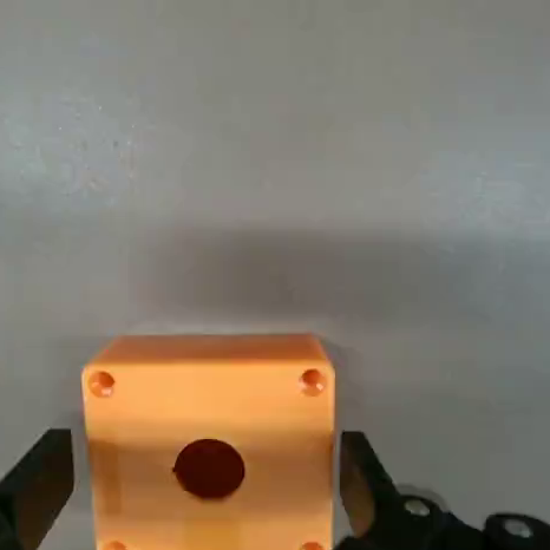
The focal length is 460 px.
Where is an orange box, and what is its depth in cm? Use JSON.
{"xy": [211, 427], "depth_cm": 13.6}
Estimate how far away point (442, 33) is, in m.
0.150
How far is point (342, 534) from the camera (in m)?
0.182
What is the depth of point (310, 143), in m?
0.156
